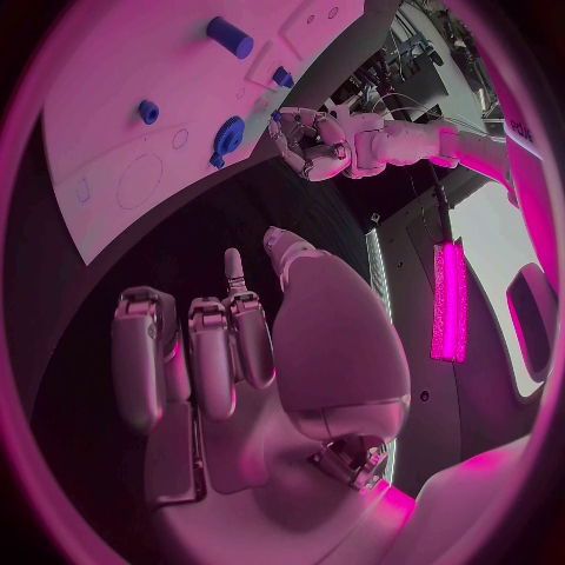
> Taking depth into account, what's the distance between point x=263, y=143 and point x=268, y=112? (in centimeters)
18.8 cm
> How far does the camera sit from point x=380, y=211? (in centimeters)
256.4 cm
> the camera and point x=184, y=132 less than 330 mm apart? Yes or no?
yes
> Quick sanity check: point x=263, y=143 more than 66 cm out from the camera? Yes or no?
no
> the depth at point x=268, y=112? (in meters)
0.254 m
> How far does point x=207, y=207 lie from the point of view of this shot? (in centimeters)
34.0 cm
